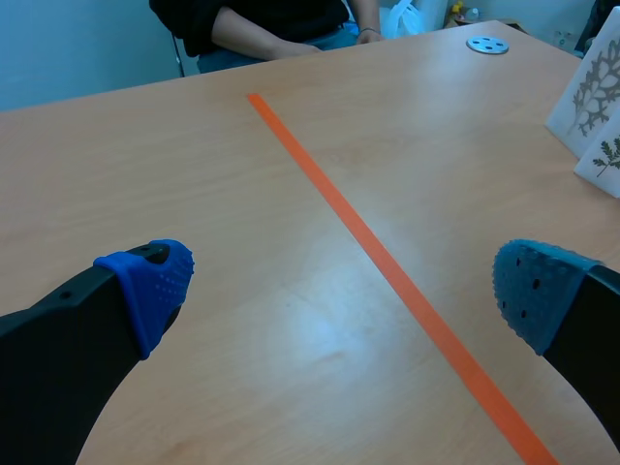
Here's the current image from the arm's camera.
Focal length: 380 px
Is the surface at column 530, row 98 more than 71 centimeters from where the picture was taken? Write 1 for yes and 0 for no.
0

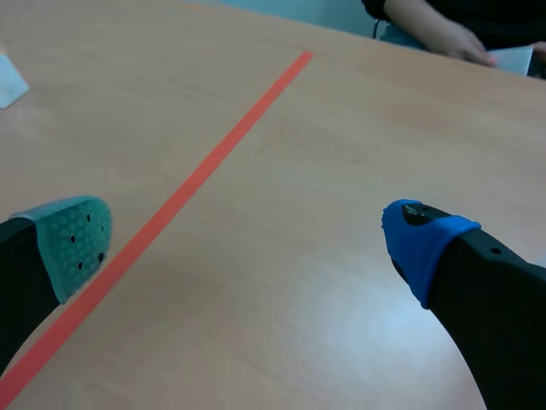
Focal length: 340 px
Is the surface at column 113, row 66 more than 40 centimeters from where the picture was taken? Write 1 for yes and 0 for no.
1

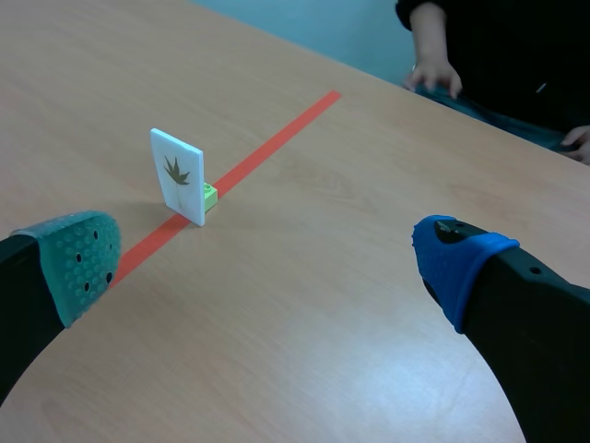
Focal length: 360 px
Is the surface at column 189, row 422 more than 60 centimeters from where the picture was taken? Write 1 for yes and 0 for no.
0

